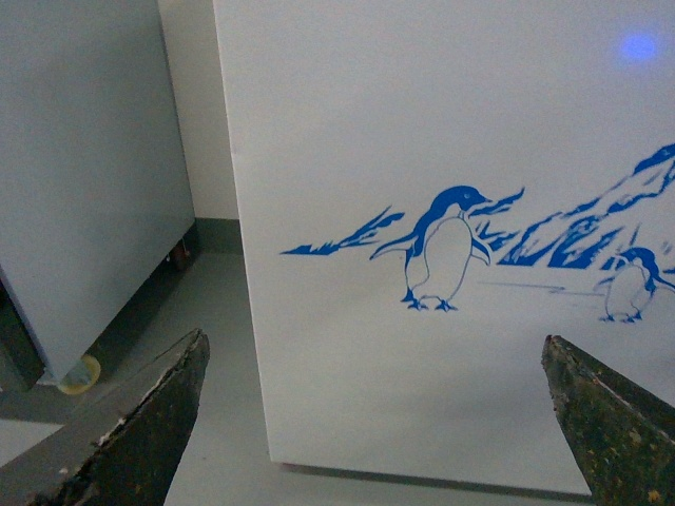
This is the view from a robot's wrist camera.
Q: Estimate how far from the lens point (320,288) is. I need it in meters.
A: 0.393
Q: distance camera point (409,109)
I need it in meters.
A: 0.307
Q: For this image, determine the depth of point (276,237). I need it in meters.
A: 0.374
Q: 0.2 meters — is point (543,270) closer than that to the camera?
A: no
Q: Distance, point (662,167) to point (504,212), in meters?
A: 0.113
Q: What's the distance from my viewpoint to point (662,167), in meters?
A: 0.306
Q: Find out if point (504,212) is farther than 0.26 meters from the camera
A: yes
